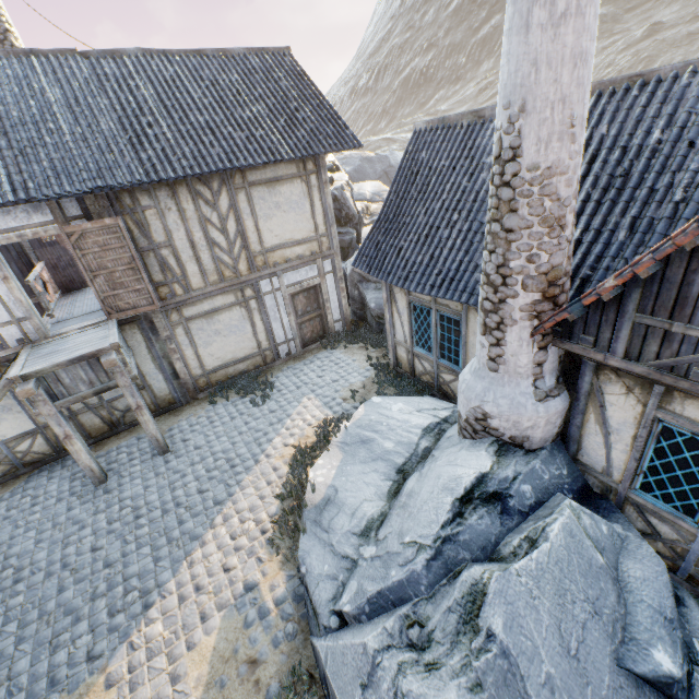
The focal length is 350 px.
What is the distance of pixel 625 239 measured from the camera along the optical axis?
15.7 feet

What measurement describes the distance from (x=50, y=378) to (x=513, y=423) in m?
8.50

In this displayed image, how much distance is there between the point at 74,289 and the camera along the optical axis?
1229cm

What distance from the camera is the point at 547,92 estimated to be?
11.5ft

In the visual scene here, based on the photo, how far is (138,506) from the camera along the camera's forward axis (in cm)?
733

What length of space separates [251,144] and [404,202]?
4188 mm

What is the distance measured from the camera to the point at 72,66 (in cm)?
848

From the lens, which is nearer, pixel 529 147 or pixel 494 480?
pixel 529 147

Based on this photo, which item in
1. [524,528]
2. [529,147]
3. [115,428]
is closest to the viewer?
[529,147]

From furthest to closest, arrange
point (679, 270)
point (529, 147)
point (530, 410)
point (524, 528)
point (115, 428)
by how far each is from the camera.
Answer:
1. point (115, 428)
2. point (530, 410)
3. point (524, 528)
4. point (529, 147)
5. point (679, 270)

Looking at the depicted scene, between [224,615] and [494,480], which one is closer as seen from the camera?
[494,480]

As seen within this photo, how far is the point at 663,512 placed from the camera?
455 cm

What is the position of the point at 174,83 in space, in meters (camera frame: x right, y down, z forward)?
(-4.62, -7.01, 9.22)

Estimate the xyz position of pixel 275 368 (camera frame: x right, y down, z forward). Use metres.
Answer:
(-2.41, 0.62, 11.42)

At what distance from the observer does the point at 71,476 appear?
331 inches

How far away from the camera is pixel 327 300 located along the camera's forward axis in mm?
11781

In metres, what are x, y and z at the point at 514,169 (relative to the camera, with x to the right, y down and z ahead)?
(1.87, -2.03, 3.96)

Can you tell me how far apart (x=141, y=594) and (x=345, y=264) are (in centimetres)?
1166

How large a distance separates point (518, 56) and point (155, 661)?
866 cm

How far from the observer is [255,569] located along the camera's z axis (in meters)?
5.80

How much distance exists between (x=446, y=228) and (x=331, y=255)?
4829 millimetres

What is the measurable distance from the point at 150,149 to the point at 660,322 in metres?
9.96

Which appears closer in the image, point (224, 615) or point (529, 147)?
point (529, 147)
